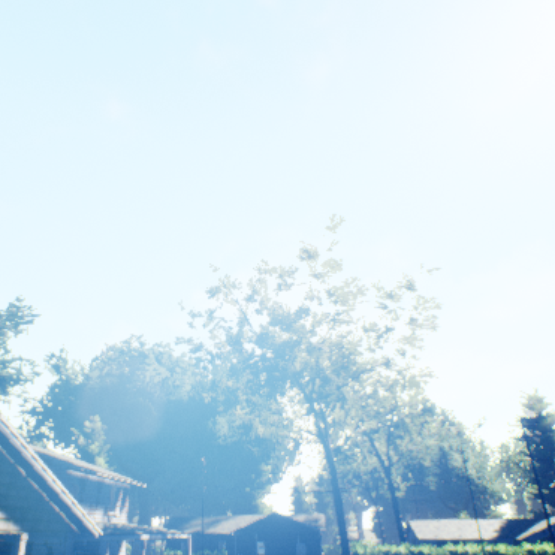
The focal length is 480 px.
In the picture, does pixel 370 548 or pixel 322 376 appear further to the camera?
pixel 370 548

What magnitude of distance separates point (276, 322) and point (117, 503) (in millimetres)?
18446

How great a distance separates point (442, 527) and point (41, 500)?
2529 inches

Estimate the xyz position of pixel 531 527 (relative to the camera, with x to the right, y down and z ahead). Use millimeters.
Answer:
(29786, 30068, 58297)

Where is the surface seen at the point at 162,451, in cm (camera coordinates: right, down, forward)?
(-1844, 2779, 7205)

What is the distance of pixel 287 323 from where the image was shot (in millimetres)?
30920

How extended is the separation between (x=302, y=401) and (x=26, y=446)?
58364 millimetres

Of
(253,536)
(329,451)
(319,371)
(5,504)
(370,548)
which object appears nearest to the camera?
(5,504)

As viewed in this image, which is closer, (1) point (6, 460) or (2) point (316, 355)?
(1) point (6, 460)

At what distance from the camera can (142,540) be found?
2420 centimetres

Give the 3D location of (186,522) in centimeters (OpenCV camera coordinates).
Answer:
(-1269, 3398, 6208)

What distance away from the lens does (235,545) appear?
54.0 metres

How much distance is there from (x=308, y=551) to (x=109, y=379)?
40.1m

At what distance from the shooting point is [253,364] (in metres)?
33.2

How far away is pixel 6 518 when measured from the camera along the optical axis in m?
9.82

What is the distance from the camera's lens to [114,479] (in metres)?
31.8

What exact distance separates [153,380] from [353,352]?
51.1m

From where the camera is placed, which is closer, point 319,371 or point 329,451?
point 319,371

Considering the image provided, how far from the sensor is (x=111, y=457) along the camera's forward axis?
74142mm

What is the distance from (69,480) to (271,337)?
1533cm

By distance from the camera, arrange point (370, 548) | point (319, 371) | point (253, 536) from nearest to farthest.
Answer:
1. point (319, 371)
2. point (370, 548)
3. point (253, 536)

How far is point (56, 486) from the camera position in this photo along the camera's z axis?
11106 mm

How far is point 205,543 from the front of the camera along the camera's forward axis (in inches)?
2307
